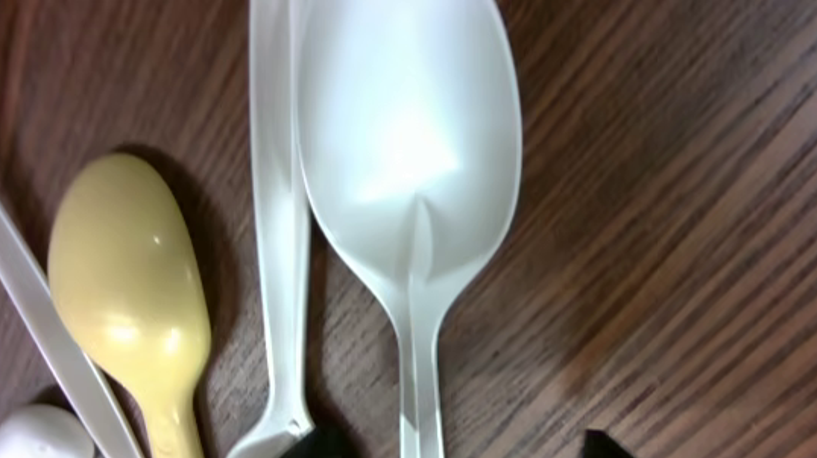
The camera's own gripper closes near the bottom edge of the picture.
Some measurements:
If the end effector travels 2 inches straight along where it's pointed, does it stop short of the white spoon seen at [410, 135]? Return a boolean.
False
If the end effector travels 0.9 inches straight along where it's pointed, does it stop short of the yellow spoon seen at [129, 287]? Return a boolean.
False
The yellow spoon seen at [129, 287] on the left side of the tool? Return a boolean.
True
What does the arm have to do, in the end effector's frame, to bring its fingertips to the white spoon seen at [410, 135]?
Left 0.3 inches; up 2.2 inches; forward 0.7 inches
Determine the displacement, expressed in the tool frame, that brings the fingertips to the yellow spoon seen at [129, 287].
Left 2.5 inches; up 1.1 inches; forward 0.5 inches
